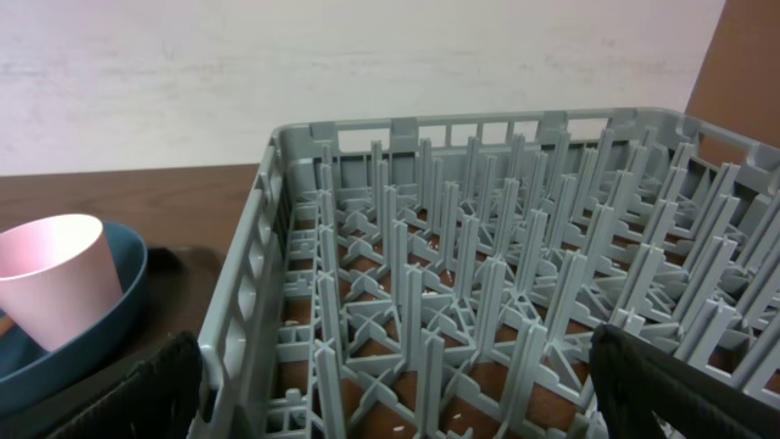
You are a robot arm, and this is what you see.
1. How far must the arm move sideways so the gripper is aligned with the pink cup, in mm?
211 millimeters left.
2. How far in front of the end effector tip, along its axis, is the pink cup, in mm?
Around 138 millimeters.
